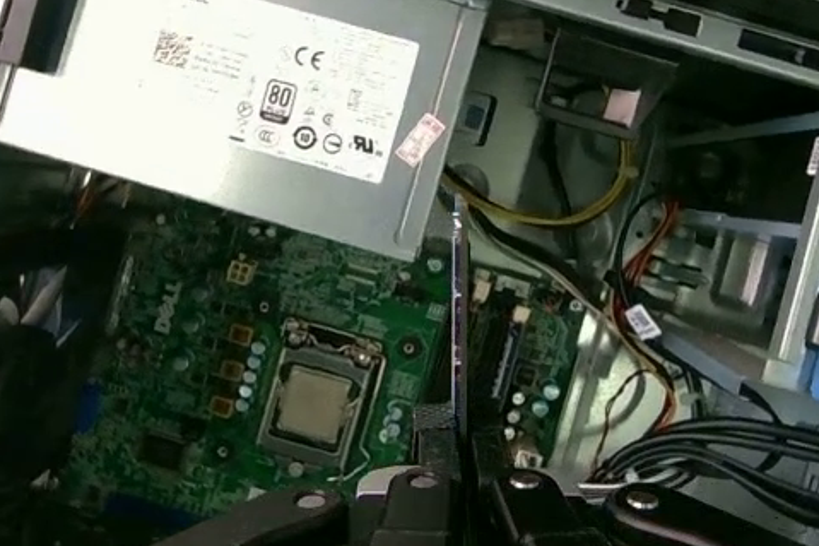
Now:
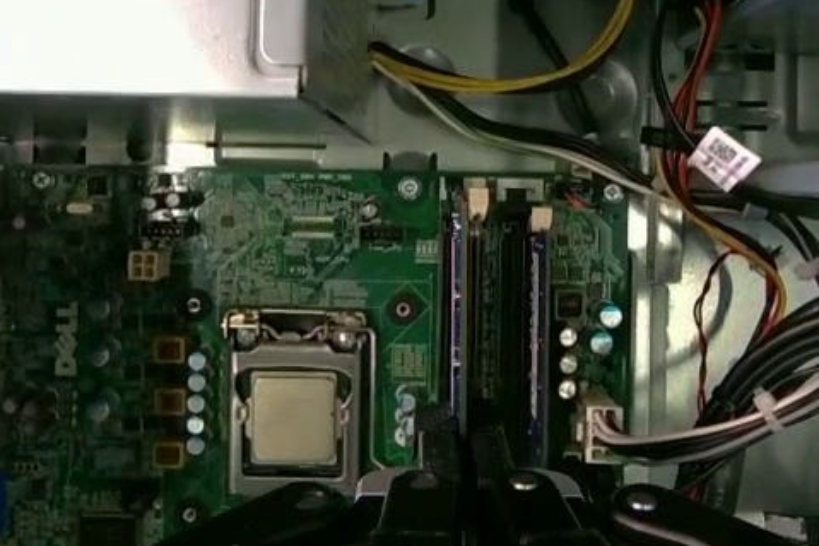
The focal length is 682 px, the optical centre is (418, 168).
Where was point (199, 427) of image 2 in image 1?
[247, 393]
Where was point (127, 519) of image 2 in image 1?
[179, 444]
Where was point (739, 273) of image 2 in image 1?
[651, 384]
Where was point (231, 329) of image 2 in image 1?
[286, 331]
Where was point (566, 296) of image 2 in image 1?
[525, 370]
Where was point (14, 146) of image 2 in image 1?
hidden
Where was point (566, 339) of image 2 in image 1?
[517, 399]
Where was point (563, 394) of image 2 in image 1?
[506, 436]
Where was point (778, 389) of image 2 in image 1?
[643, 472]
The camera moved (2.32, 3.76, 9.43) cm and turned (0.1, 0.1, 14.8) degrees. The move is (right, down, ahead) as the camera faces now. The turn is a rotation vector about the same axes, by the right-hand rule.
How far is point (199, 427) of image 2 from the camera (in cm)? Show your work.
Same point in image 1: (247, 393)
Lens distortion: small
With the camera's turn undone = (247, 393) rotated by (-0.1, -0.1, -14.8) degrees = (309, 431)
Parallax in x = 309 − 199 = 110 px
Pixels from centre = 309 − 418 = -109 px
Depth = (focal length × move right − pixels from centre × move ahead) / parallax = (682 × 2.32 − (-109) × 9.43) / 110 = (1582.24 − (-1027.87)) / 110 = 2610.11 / 110 = 23.7 cm
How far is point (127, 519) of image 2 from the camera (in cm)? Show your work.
Same point in image 1: (179, 444)
Lens distortion: small
With the camera's turn undone = (179, 444) rotated by (-0.1, -0.1, -14.8) degrees = (256, 498)
Parallax in x = 256 − 127 = 129 px
Pixels from centre = 256 − 418 = -162 px
Depth = (focal length × move right − pixels from centre × move ahead) / parallax = (682 × 2.32 − (-162) × 9.43) / 129 = (1582.24 − (-1527.66)) / 129 = 3109.9 / 129 = 24.1 cm
